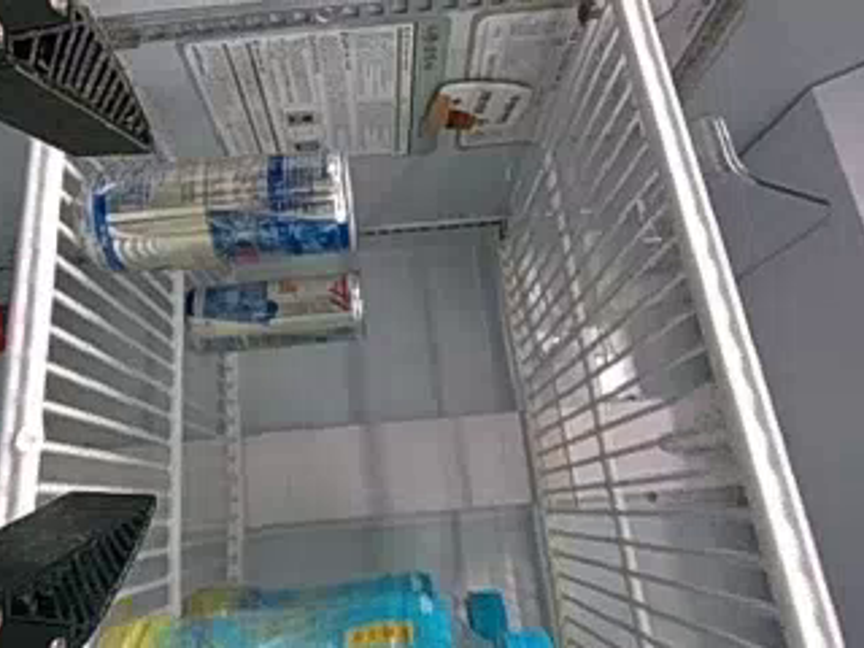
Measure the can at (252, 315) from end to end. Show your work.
True size ≈ 12.3 cm
Edge pixels: (190, 322), (359, 305)
Size in the image = √((359 - 190)² + (322 - 305)²) = 170 px
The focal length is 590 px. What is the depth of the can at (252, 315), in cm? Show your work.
Depth = focal length · true size / size in the image = 590 · 12.3 / 170 = 42.7 cm
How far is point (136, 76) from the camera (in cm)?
36.4
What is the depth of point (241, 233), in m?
0.28
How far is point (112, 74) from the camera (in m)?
0.16
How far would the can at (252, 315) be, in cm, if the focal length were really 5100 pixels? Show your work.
Depth = focal length · true size / size in the image = 5100 · 12.3 / 170 = 369.0 cm
